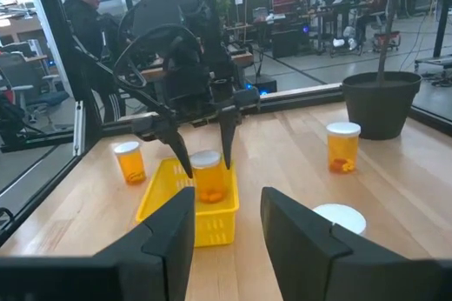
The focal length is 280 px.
### How distant is the pill bottle at pixel [210, 177] from the gripper fingertips?
[A] 450 mm
[B] 278 mm
B

